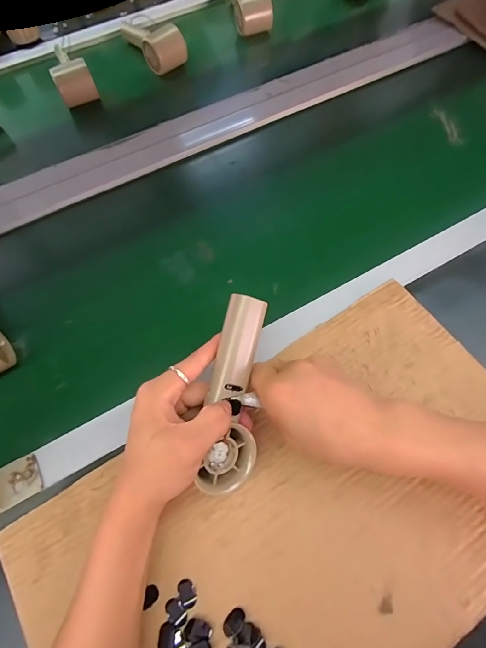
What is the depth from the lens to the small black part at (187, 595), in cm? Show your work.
Edge pixels: (184, 579), (190, 609)
Physical size across the view ≈ 2.5 cm
Size in pixels = √((190 − 184)² + (609 − 579)²) = 31 px
Focal length ≈ 360 px
Depth = focal length × physical size ÷ size in pixels = 360 × 2.5 ÷ 31 = 29.0 cm
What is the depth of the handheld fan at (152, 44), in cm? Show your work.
Edge pixels: (124, 38), (184, 38)
Physical size across the view ≈ 10.5 cm
Size in pixels = 184 − 124 = 60 px
Depth = focal length × physical size ÷ size in pixels = 360 × 10.5 ÷ 60 = 63.0 cm
